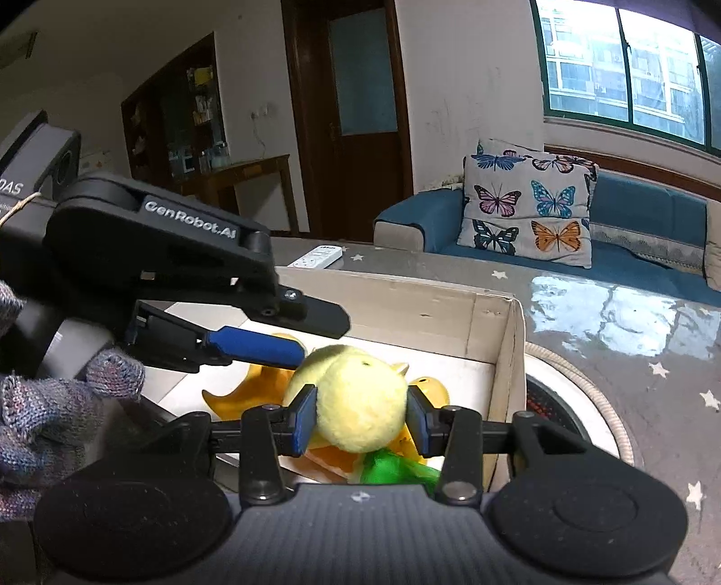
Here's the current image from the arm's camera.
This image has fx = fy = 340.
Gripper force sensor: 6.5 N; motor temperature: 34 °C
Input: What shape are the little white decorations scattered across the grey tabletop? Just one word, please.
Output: Star
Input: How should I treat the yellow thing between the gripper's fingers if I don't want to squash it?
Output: Grip gently, squeeze lightly.
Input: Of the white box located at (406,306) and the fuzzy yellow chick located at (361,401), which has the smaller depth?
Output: fuzzy yellow chick
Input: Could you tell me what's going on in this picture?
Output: A black gripper is holding a soft yellow object over an open, light-coloured box with orange, yellow and green items inside. The box sits on a shiny grey table. Behind it are a blue sofa with butterfly-print pillows, a window and a dark wooden door.
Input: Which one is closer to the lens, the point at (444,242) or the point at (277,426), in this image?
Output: point at (277,426)
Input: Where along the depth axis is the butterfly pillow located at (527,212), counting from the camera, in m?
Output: 1.262
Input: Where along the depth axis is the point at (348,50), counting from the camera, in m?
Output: 1.876
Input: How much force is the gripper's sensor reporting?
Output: The gripper force sensor reads 6.5 N.
